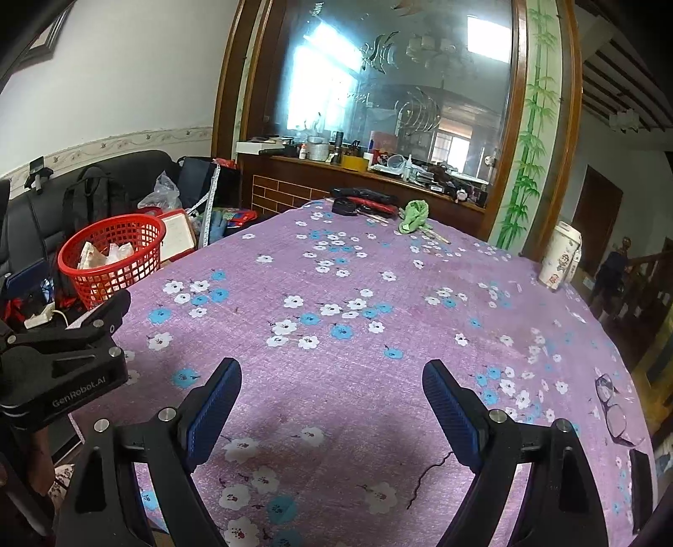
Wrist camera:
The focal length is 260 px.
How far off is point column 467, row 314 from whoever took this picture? Roughly 34.9 cm
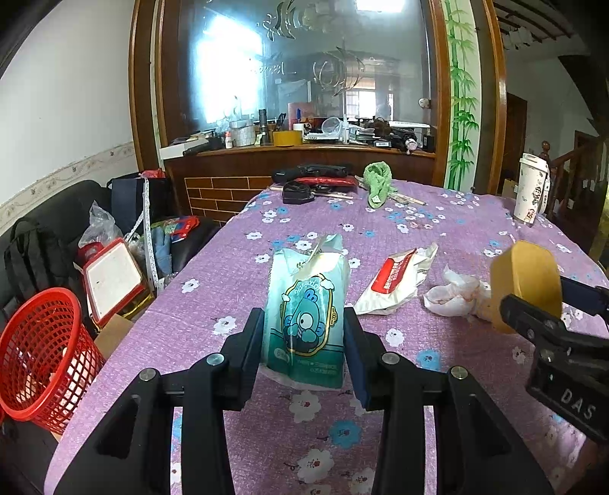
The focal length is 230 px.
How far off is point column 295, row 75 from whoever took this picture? Roughly 76.9 cm
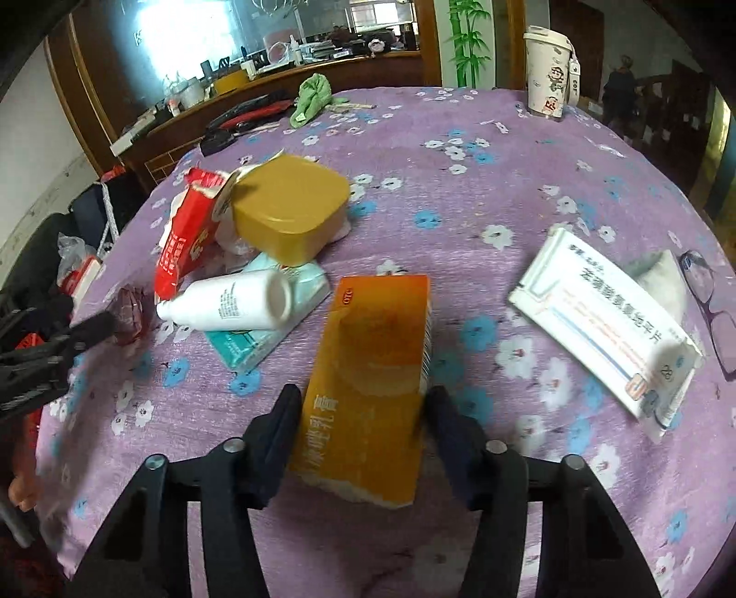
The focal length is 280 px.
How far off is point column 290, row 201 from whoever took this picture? Roughly 14.6 cm
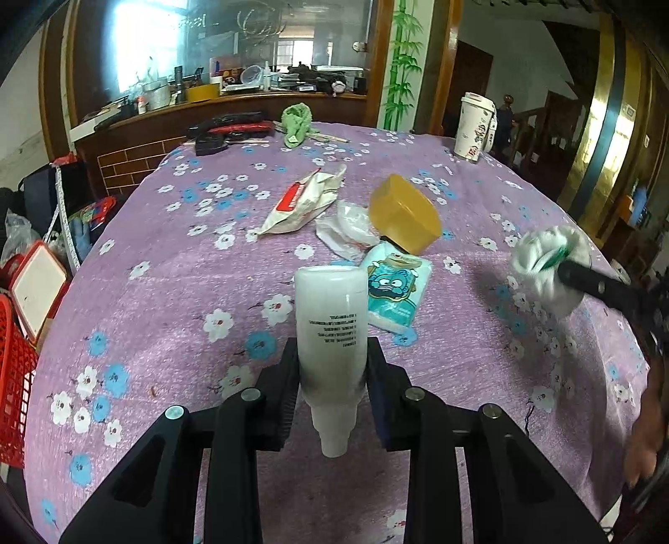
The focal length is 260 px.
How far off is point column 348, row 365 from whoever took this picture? Roughly 9.3 cm
